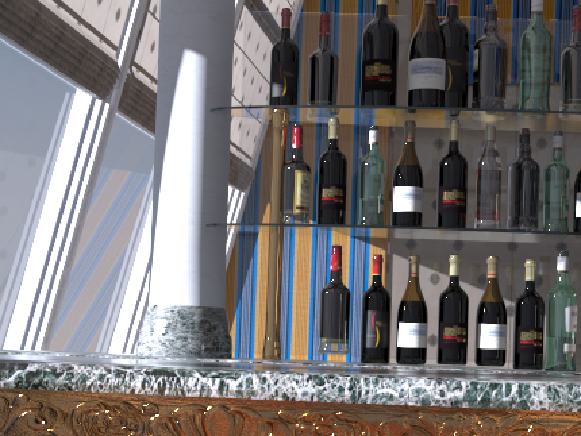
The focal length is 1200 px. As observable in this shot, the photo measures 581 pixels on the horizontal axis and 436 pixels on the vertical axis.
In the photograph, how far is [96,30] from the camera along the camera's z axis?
16.4 feet

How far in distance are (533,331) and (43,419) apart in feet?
4.91

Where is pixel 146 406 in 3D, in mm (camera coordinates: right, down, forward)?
(-166, 219, 1369)

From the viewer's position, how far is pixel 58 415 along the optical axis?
139 centimetres

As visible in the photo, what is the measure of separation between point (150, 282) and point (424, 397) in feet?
4.92

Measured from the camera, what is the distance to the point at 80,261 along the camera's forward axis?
1111 inches

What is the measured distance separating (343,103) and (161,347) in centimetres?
71

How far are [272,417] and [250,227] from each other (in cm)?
131

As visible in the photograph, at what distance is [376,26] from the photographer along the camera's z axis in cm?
271

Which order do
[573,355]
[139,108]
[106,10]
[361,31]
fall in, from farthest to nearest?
1. [139,108]
2. [106,10]
3. [361,31]
4. [573,355]

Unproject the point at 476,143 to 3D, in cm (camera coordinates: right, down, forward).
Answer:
(43, -17, 283)

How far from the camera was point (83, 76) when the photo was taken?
4.92m

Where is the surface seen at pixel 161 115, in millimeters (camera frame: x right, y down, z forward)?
(-300, -237, 2790)

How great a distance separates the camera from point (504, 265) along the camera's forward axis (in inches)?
110

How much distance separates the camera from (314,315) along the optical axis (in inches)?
109

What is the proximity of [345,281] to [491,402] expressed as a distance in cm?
144

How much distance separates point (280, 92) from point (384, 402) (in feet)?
4.89

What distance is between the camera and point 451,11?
2.73 m

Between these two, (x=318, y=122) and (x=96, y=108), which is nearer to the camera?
(x=318, y=122)

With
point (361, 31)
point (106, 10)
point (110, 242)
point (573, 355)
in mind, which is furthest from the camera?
point (110, 242)

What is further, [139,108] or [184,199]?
[139,108]

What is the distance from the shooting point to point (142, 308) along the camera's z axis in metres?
6.72
